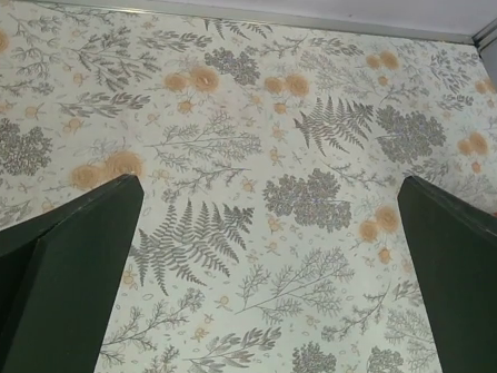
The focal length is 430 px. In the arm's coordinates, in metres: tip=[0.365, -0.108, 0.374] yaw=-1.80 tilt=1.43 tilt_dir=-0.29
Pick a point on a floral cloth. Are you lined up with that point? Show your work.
Floral cloth: at (272, 223)
Where the gripper would land if it went straight down: (127, 315)
Gap right in the picture ≈ 0.156 m
Gap up in the picture ≈ 0.116 m
Picture right, in the arm's axes = (cos(yaw), sin(yaw)) = (cos(-1.80), sin(-1.80)) = (-0.227, -0.974)
Picture up, in the arm's axes = (-sin(yaw), cos(yaw)) = (0.974, -0.227)
Move = gap right * picture right + gap up * picture up = 0.156 * (-0.227, -0.974) + 0.116 * (0.974, -0.227) = (0.078, -0.178) m
Goal = tip + move = (0.365, -0.108) + (0.078, -0.178) = (0.443, -0.286) m
Distance to move = sqrt(0.078^2 + (-0.178)^2) = 0.194 m
Lined up (within 0.02 m)? 0.194 >= 0.02, so no
